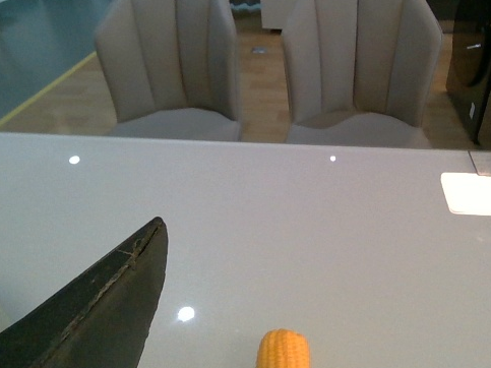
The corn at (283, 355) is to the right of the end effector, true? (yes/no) No
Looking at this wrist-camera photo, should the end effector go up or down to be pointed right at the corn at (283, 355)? Nudge it down.
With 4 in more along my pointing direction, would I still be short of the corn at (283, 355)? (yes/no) Yes
